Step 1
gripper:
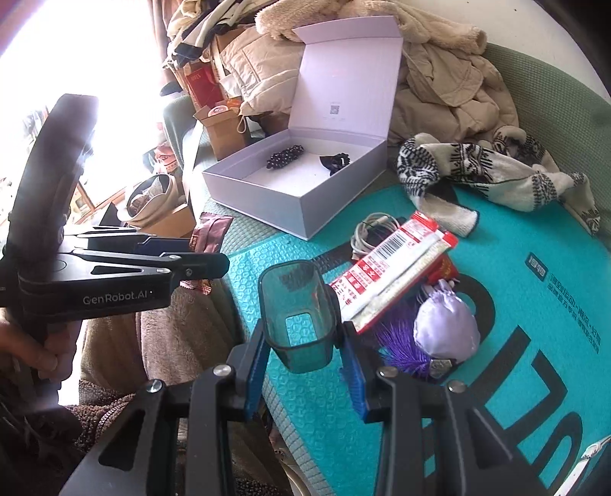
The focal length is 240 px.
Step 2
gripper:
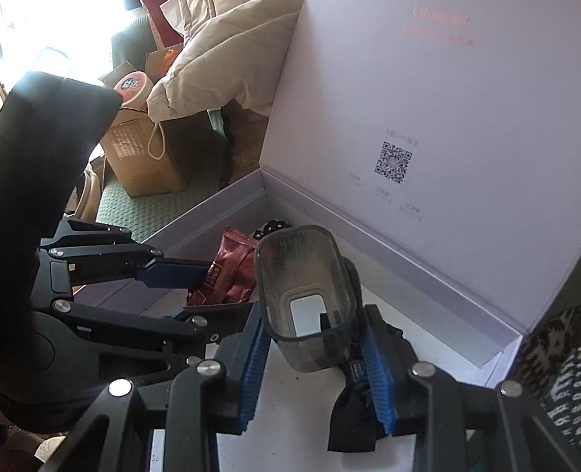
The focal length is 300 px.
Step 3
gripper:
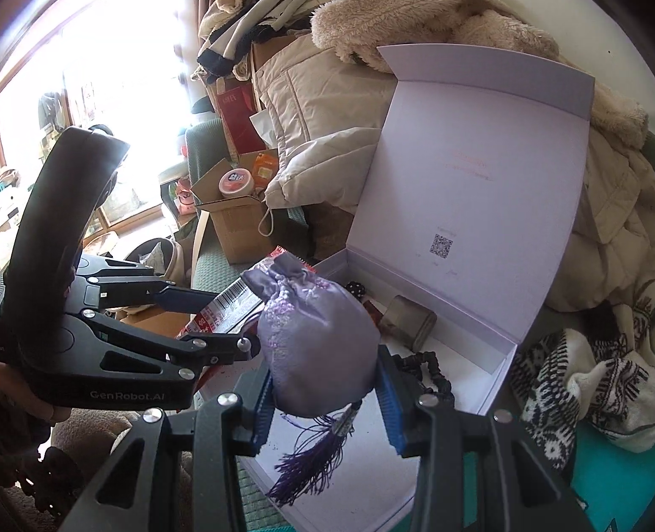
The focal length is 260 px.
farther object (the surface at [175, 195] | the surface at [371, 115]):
surface at [175, 195]
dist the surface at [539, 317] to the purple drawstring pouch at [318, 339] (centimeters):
34
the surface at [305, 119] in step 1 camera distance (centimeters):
42
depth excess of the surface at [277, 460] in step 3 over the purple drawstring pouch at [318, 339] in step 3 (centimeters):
8
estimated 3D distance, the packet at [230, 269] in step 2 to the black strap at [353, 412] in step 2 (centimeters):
11
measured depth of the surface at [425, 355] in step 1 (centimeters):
15
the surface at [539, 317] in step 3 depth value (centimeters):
26
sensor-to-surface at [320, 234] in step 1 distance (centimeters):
28
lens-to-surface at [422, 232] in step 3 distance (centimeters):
25
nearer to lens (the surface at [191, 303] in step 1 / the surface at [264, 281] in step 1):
surface at [264, 281] in step 1
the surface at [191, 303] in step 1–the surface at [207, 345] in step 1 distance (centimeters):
5
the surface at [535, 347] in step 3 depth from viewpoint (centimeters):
20
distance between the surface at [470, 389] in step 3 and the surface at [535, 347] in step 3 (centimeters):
9
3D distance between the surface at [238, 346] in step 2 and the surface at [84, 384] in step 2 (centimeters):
5
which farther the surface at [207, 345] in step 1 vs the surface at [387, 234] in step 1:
surface at [387, 234] in step 1
